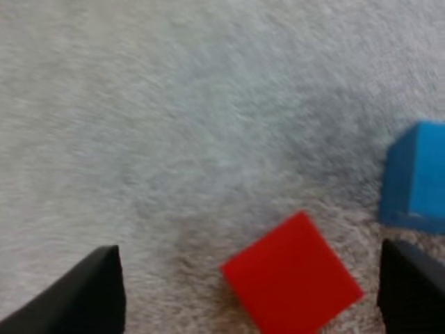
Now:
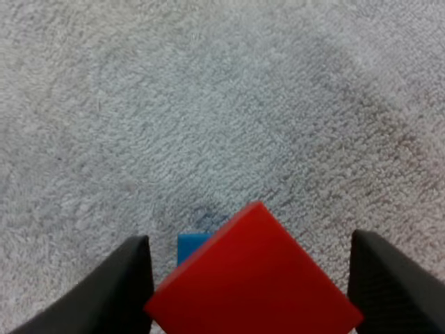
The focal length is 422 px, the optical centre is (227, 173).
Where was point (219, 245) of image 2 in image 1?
moved
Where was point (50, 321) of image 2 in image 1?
on the gripper
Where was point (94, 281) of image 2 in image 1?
on the gripper
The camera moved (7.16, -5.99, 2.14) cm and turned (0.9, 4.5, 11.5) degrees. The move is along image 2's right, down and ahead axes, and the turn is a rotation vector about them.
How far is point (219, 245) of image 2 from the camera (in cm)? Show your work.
In image 1: it moved, so can't triangulate
Depth: about 10.1 cm
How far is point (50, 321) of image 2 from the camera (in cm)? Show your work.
In image 1: it moves with the camera, so can't triangulate
Depth: about 7.6 cm
